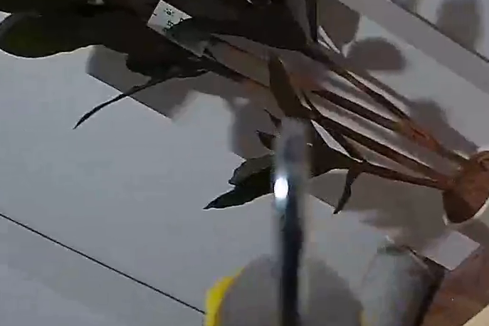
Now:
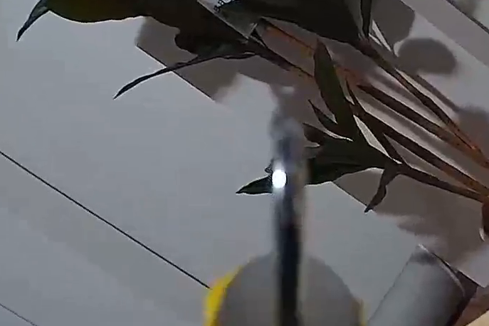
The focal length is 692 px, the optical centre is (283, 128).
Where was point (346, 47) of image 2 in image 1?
[297, 55]
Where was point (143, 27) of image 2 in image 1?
[93, 55]
